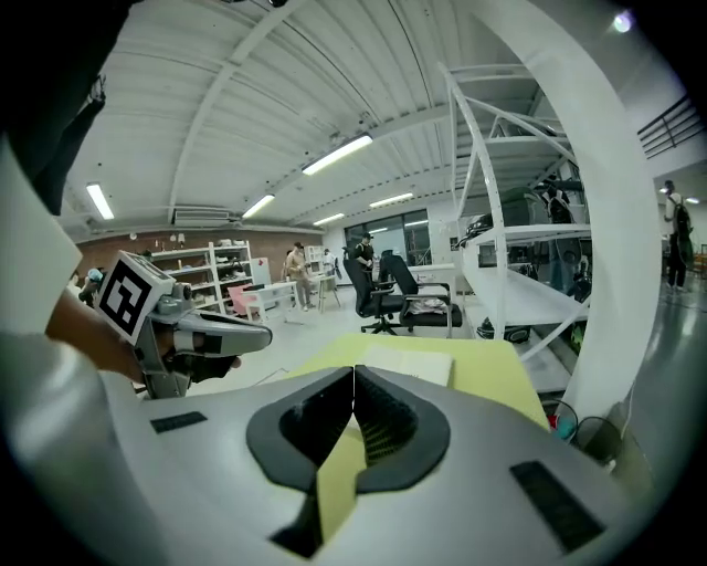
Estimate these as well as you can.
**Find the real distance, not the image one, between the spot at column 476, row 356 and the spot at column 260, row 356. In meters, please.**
2.32

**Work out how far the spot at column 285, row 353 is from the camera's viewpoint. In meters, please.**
1.98

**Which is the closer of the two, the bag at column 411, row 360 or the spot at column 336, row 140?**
bag at column 411, row 360

